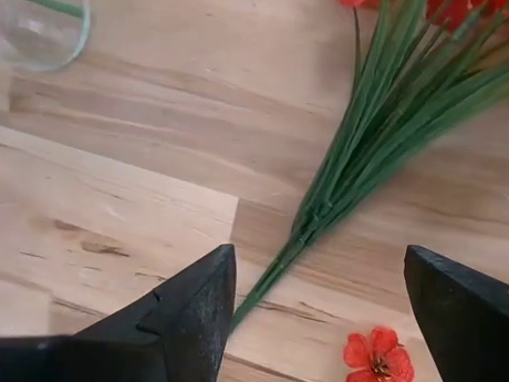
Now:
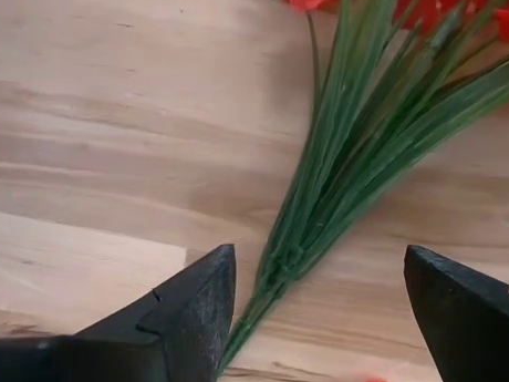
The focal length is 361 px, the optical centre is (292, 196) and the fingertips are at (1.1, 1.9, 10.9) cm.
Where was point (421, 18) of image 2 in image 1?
[448, 16]
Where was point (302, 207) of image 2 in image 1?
[334, 169]
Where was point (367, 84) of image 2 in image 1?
[398, 71]
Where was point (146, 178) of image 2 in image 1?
[212, 138]
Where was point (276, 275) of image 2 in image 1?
[308, 225]
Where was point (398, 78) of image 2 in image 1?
[425, 66]
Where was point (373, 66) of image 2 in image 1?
[402, 56]
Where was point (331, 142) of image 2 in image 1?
[363, 116]
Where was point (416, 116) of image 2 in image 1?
[436, 98]
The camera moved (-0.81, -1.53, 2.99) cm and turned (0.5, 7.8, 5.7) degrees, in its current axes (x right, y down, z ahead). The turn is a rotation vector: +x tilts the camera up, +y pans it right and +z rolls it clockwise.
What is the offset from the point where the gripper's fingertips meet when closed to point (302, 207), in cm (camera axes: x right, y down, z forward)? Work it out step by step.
Same point in image 1: (334, 169)
Lens distortion: small
With the camera's turn undone = (334, 169) rotated by (-0.5, -7.8, -5.7) degrees = (282, 171)
Shift in y = 171 - 207 = -36 px
Pixels from centre = 171 - 196 = -25 px
Depth = (focal length * move down - pixels from centre * move ahead) / shift = (361 * (-1.53) - (-25) * 2.99) / (-36) = (-552.33 - (-74.75)) / (-36) = -477.58 / (-36) = 13.3 cm
Right of the camera = (x - centre x) * depth / focal length = (302 - 292) * 13.3 / 361 = 0.4 cm
Down from the camera = (y - centre y) * depth / focal length = (207 - 196) * 13.3 / 361 = 0.4 cm
From the fingertips = (right, down, depth) - fingertips = (0.4, 0.4, 13.3) - (1.1, 1.9, 10.9) = (-0.7, -1.5, 2.4) cm
Between the fingers? no
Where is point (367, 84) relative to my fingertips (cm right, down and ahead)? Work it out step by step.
Same point in image 1: (398, 71)
Lens distortion: small
With the camera's turn undone = (398, 71) rotated by (-0.5, -7.8, -5.7) degrees = (334, 71)
Shift in x = 334 - 367 = -33 px
Pixels from centre = 334 - 292 = 42 px
Depth = (focal length * move right - pixels from centre * move ahead) / shift = (361 * (-0.81) - 42 * 2.99) / (-33) = (-292.41 - 125.58) / (-33) = -417.99 / (-33) = 12.7 cm
Right of the camera = (x - centre x) * depth / focal length = (367 - 292) * 12.7 / 361 = 2.6 cm
Down from the camera = (y - centre y) * depth / focal length = (84 - 196) * 12.7 / 361 = -3.9 cm
From the fingertips = (right, down, depth) - fingertips = (2.6, -3.9, 12.7) - (1.1, 1.9, 10.9) = (1.5, -5.8, 1.8) cm
Between the fingers? no
